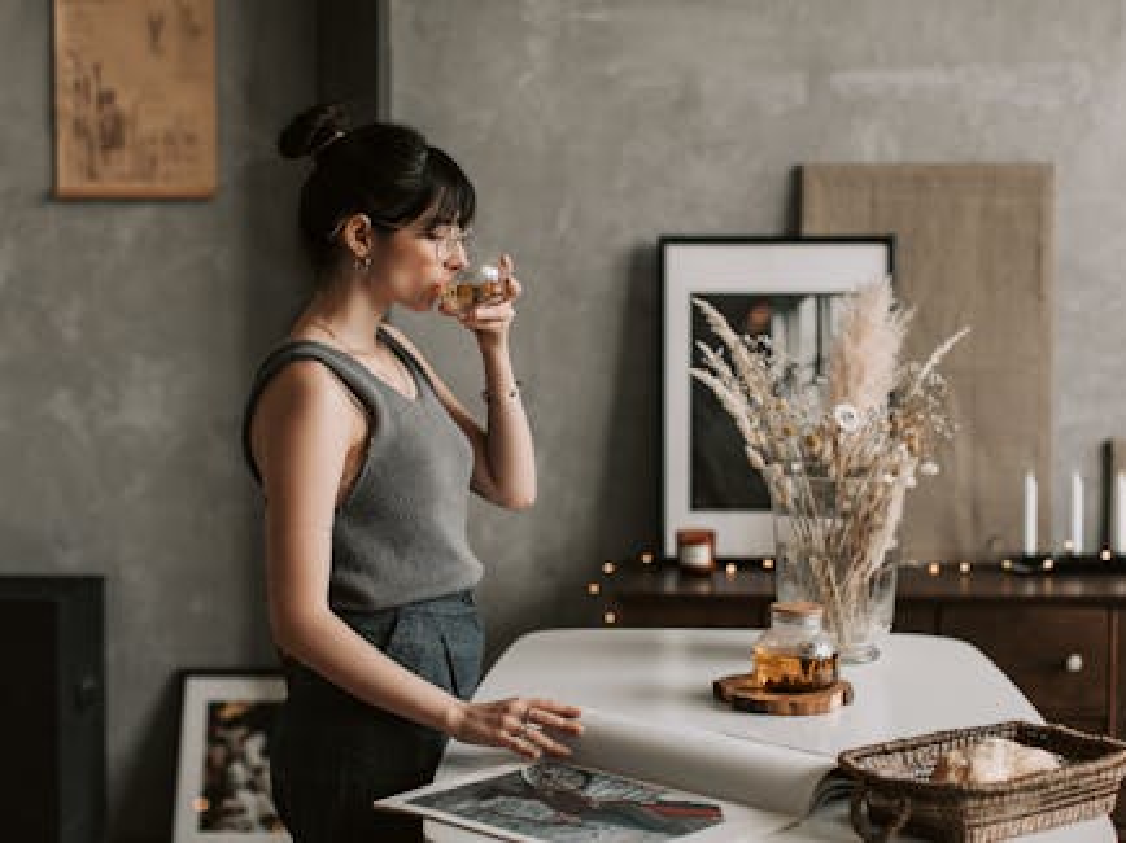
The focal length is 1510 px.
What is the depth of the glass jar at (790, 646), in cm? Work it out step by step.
Edge pixels: (795, 601), (795, 692)
Real size ~ 12.2 cm
Size in pixels = 692 - 601 = 91 px
Depth = focal length * real size / size in pixels = 1510 * 12.2 / 91 = 202.4 cm
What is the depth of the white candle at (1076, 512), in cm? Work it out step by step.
Edge pixels: (1078, 472), (1076, 554)
Real size ~ 21.0 cm
Size in pixels = sqrt((1078 - 1076)**2 + (554 - 472)**2) = 82 px
Depth = focal length * real size / size in pixels = 1510 * 21.0 / 82 = 386.7 cm
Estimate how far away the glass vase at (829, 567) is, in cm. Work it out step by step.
Edge pixels: (845, 478), (844, 662)
Real size ~ 28.7 cm
Size in pixels = sqrt((845 - 844)**2 + (662 - 478)**2) = 184 px
Depth = focal length * real size / size in pixels = 1510 * 28.7 / 184 = 235.5 cm
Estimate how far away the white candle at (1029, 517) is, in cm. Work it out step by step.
Edge pixels: (1030, 470), (1030, 555)
Real size ~ 21.9 cm
Size in pixels = 555 - 470 = 85 px
Depth = focal length * real size / size in pixels = 1510 * 21.9 / 85 = 389.0 cm
